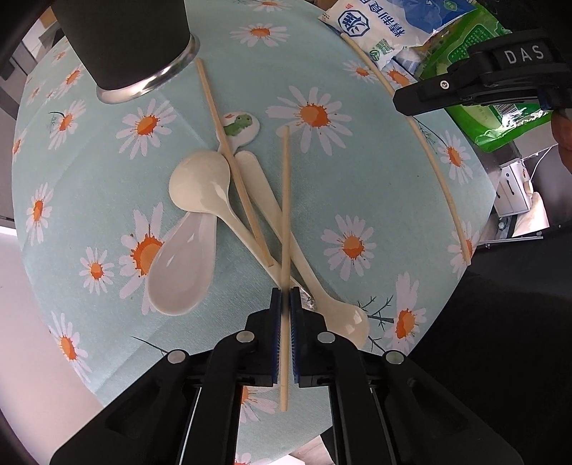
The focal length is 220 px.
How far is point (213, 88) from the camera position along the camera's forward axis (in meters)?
0.14

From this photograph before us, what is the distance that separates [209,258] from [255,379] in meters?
0.07

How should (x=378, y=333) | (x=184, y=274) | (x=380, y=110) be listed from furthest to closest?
(x=380, y=110), (x=378, y=333), (x=184, y=274)

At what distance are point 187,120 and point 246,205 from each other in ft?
0.28

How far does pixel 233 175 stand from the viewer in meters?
0.13

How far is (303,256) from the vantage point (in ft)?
0.45

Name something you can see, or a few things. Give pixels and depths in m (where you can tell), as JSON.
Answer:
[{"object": "black utensil cup", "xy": [125, 39]}, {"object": "wooden chopstick", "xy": [284, 200], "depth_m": 0.139}, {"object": "daisy tablecloth", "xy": [374, 185], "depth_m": 0.152}]

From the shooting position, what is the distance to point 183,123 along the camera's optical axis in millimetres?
136

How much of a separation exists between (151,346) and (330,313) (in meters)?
0.12

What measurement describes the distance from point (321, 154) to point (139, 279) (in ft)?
0.50

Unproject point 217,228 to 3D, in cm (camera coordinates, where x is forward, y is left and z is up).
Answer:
(13.3, 4.3, 0.7)

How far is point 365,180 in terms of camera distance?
0.15 m

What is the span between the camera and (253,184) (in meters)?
0.14

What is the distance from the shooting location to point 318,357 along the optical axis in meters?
0.07

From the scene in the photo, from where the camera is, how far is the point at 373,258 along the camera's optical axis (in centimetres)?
14.6

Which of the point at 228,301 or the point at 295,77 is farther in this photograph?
the point at 295,77

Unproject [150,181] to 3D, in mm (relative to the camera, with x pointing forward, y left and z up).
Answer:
(129, 95, 40)

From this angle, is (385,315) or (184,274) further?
(385,315)
